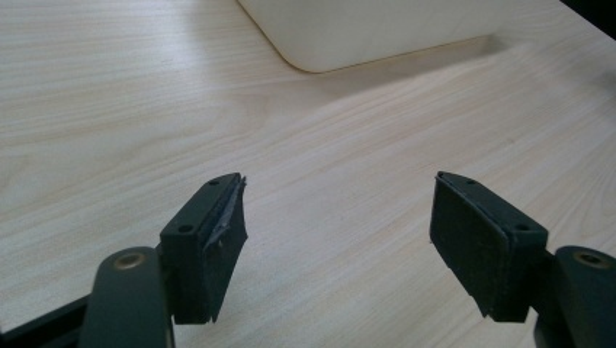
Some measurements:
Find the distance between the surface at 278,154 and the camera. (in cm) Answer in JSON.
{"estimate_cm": 18.6}
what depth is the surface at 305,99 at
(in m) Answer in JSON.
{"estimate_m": 0.217}
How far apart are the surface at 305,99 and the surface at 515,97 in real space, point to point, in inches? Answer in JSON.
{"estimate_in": 8.4}
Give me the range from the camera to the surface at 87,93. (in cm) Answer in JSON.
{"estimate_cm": 17.4}
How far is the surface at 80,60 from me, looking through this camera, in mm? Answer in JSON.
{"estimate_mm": 185}
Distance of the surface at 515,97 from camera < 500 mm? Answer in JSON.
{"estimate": true}
